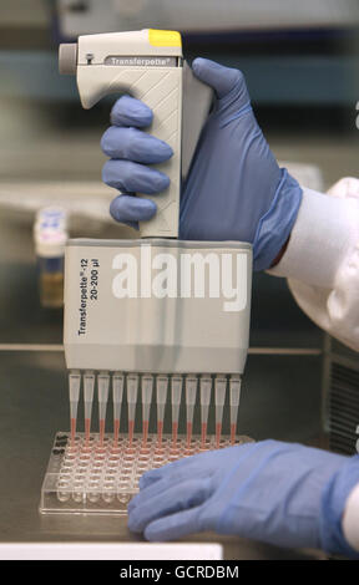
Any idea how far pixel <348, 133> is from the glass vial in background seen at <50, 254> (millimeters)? It's about 282 mm.
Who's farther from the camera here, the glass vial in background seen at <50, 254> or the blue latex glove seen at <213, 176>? the glass vial in background
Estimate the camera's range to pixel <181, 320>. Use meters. 0.69 m, roughly.
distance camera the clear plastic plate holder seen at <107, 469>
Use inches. I'd say 28 in.
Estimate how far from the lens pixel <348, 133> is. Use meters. 1.09 m or so.
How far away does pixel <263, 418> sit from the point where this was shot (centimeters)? Somewhere near 81 cm.
